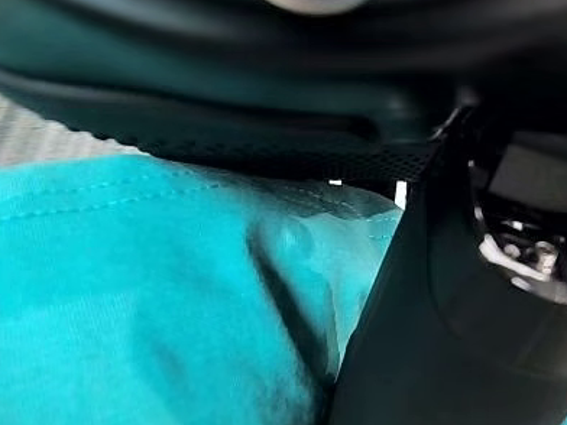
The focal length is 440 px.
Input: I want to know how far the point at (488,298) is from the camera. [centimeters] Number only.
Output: 5.0
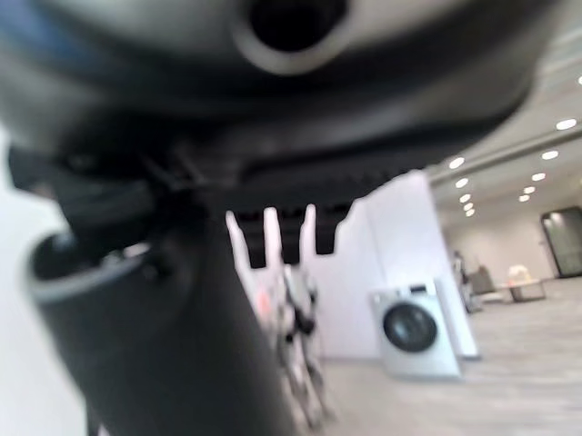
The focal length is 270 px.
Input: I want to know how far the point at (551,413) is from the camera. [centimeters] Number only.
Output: 116.3
